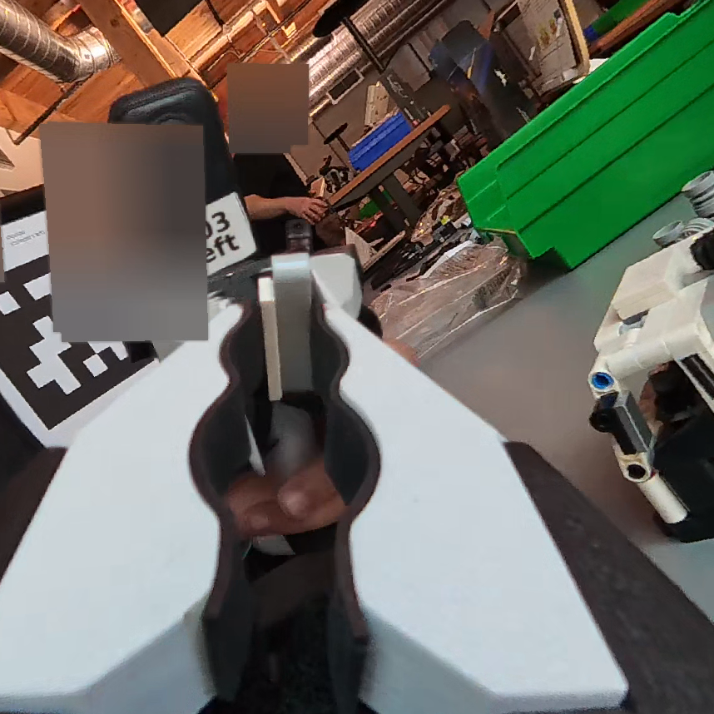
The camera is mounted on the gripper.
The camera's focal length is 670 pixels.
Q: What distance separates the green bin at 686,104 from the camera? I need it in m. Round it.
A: 0.51 m
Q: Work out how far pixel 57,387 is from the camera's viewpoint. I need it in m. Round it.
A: 0.61 m
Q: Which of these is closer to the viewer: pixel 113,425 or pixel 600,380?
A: Pixel 113,425
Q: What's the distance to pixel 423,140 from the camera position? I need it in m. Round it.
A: 3.08 m
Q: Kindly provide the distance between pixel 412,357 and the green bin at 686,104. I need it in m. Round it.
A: 0.27 m
